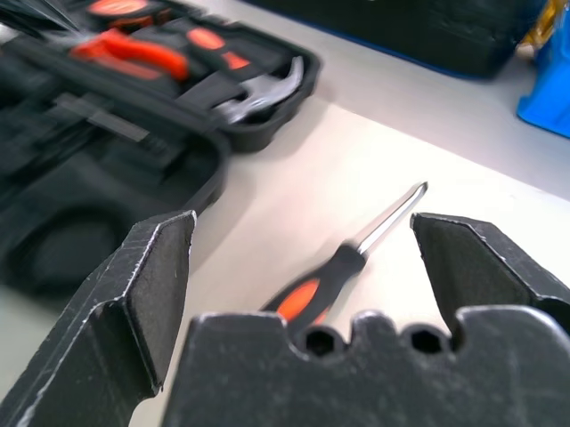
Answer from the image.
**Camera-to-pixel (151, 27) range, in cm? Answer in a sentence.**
From the viewpoint of this photo, pixel (151, 27) is 32.2 centimeters away.

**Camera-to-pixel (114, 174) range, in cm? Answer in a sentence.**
From the viewpoint of this photo, pixel (114, 174) is 21.2 centimeters away.

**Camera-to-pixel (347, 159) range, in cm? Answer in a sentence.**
From the viewpoint of this photo, pixel (347, 159) is 27.4 centimeters away.

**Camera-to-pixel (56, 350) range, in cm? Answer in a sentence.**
From the viewpoint of this photo, pixel (56, 350) is 5.1 centimeters away.

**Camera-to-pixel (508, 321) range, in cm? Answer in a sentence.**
From the viewpoint of this photo, pixel (508, 321) is 4.8 centimeters away.

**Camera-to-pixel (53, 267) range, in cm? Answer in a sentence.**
From the viewpoint of this photo, pixel (53, 267) is 16.8 centimeters away.

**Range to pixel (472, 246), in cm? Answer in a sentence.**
The z-distance from the camera to pixel (472, 246) is 7.4 centimeters.

